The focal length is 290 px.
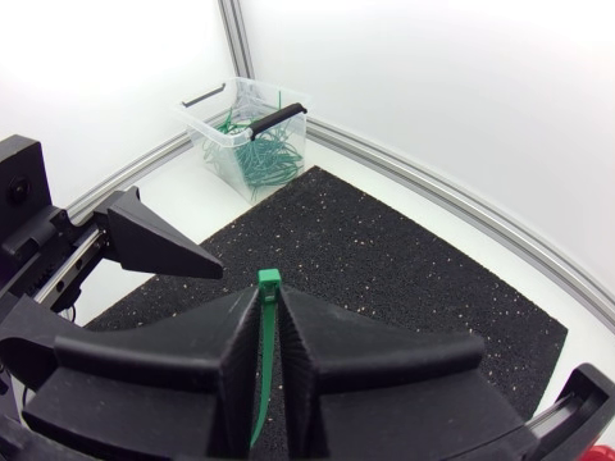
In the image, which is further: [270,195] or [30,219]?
[270,195]

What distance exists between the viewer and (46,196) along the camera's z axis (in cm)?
11.5

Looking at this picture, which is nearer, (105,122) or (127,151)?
(105,122)

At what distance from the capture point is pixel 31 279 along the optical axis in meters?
0.095

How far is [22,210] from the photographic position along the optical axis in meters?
0.097

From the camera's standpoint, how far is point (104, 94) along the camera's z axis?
1.698 feet

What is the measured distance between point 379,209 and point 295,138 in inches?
8.07

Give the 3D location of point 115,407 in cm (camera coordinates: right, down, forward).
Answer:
(-2.6, 2.6, 2.9)

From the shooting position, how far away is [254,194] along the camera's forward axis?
553 mm

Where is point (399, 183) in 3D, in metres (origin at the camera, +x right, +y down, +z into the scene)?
(0.190, -0.094, 0.575)

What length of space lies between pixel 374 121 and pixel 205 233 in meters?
0.419

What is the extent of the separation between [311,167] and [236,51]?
41.6cm

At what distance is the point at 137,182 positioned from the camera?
66.8 cm

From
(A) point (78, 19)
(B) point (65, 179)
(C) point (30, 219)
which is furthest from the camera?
(B) point (65, 179)

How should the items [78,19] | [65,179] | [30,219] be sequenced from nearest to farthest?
1. [30,219]
2. [78,19]
3. [65,179]

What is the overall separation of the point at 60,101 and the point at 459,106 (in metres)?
0.832

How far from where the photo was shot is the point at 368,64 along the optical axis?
0.496m

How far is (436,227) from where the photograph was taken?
0.493 metres

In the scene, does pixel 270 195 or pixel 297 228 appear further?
pixel 270 195

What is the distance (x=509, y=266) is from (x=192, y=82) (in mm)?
853

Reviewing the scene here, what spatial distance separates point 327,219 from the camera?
1.681 feet

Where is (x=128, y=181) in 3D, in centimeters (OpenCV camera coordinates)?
(-47.1, -12.9, 66.1)

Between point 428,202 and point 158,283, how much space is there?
51.7cm
